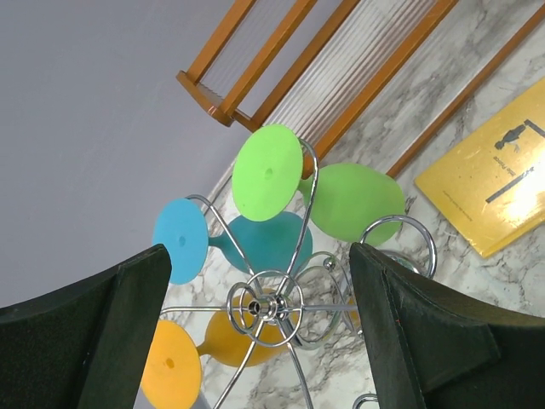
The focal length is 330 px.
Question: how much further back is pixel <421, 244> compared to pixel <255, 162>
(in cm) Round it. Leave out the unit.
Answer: 23

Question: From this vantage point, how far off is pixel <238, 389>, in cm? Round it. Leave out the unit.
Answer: 62

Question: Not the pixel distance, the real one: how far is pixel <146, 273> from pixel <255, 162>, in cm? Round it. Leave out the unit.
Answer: 16

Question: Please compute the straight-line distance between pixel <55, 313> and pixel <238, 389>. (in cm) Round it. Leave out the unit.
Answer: 63

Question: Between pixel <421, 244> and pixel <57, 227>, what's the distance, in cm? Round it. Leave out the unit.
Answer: 61

